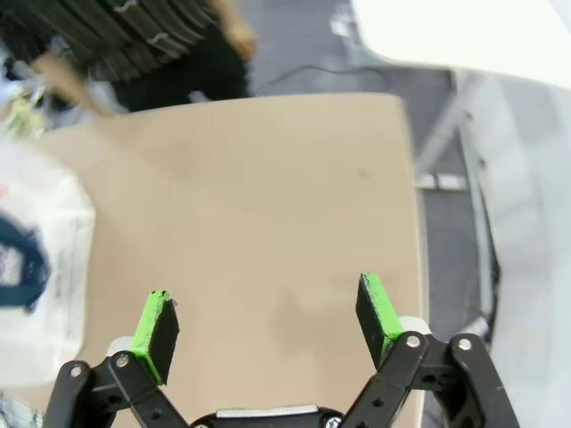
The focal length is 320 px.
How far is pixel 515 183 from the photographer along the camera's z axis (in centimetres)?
104.3

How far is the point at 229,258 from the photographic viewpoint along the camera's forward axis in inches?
18.57

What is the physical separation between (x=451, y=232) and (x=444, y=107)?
0.699 m

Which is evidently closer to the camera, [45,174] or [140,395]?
[140,395]

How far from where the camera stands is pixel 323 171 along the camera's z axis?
491mm

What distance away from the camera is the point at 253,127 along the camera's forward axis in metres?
0.528

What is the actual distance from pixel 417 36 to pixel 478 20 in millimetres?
190

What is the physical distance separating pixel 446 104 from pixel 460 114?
0.823 meters

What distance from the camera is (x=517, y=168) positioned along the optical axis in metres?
1.021

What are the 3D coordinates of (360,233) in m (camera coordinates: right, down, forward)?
(0.108, 0.019, 0.459)

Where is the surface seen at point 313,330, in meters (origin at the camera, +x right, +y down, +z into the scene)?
(0.038, 0.153, 0.429)

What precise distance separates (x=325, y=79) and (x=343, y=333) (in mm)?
1539

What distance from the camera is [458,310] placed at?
1199 millimetres

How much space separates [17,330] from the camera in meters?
0.398

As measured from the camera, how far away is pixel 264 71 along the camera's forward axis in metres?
1.710

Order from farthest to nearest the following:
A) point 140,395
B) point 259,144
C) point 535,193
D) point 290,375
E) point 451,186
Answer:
1. point 451,186
2. point 535,193
3. point 259,144
4. point 290,375
5. point 140,395

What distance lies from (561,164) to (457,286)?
0.696 meters

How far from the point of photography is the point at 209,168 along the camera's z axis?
0.517 metres

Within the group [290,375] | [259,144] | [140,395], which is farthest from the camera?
[259,144]

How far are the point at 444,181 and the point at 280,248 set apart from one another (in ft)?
3.826

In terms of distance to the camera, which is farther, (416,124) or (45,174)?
(416,124)

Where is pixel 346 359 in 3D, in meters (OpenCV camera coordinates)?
(0.084, 0.193, 0.412)

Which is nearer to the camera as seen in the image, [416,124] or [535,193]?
[535,193]
